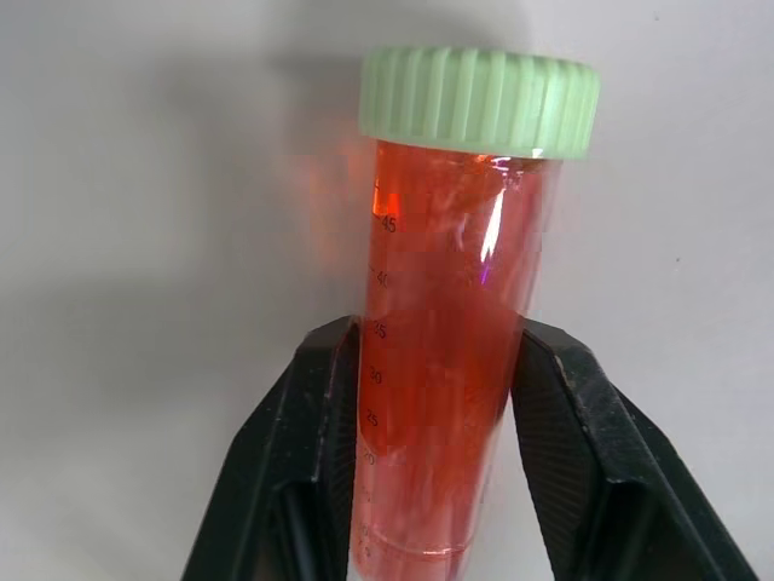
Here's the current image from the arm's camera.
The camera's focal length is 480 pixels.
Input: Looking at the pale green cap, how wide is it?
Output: ~0.014 m
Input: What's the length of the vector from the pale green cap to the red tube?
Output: ~0.043 m
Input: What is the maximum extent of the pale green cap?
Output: ~0.037 m
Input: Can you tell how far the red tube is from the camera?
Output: ~0.084 m
